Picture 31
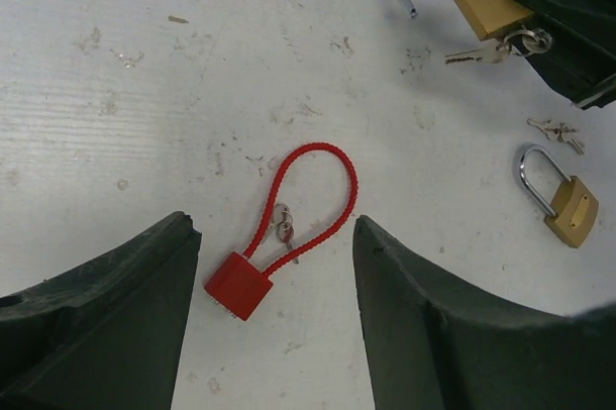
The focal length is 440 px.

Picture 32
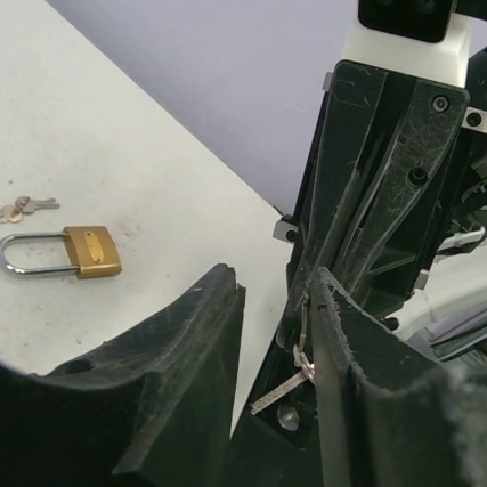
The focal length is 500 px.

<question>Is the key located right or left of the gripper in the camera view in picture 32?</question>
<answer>left</answer>
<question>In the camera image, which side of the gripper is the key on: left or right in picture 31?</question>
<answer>right</answer>
